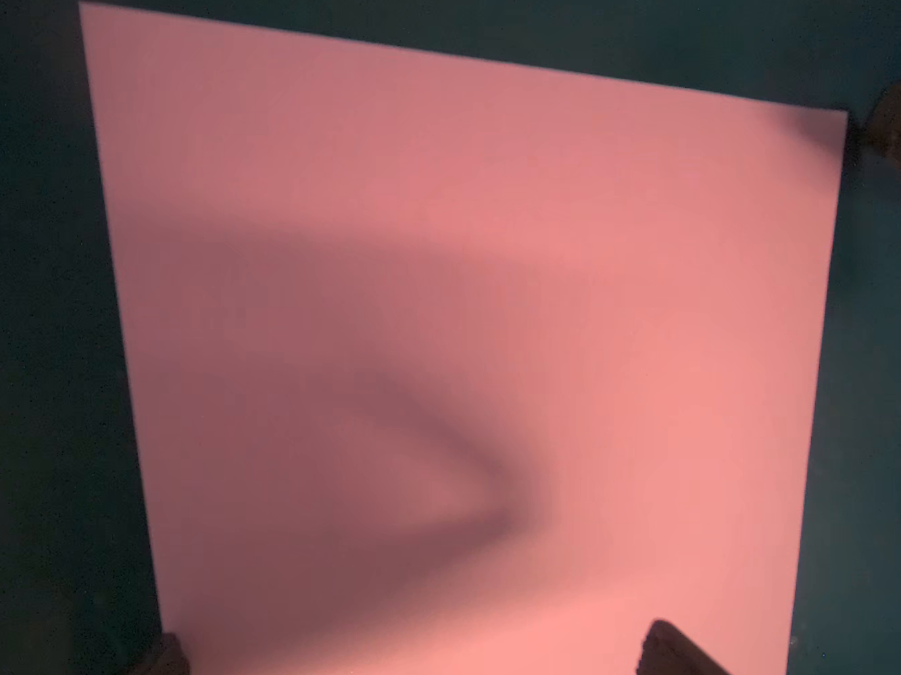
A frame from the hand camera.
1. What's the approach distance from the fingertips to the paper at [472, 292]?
The forward offset of the paper at [472, 292] from the gripper's fingertips along the gripper's pointing direction is 3.9 cm.
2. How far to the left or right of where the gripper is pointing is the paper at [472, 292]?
The lateral shift required before the jaws line up with the paper at [472, 292] is 1.5 cm right.
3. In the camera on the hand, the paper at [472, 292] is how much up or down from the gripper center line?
Relative to where the jaws point in the wrist view, the paper at [472, 292] is 5.8 cm up.
